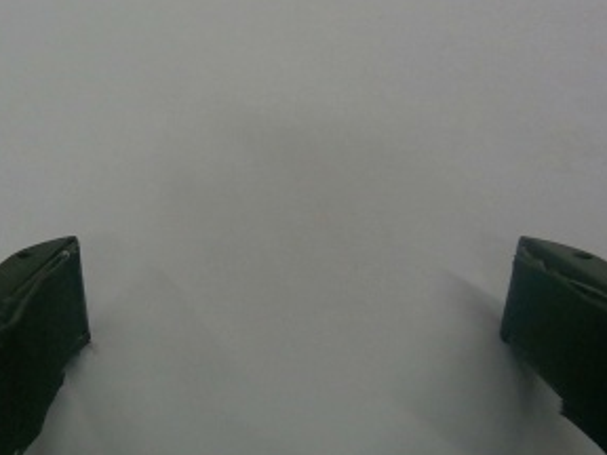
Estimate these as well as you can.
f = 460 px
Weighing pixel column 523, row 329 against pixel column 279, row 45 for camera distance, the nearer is pixel column 523, row 329.
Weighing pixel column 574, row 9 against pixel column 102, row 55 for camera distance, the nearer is pixel column 102, row 55.
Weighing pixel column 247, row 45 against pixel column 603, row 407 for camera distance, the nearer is pixel column 603, row 407.
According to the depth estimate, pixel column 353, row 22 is 6.3 inches from the camera.
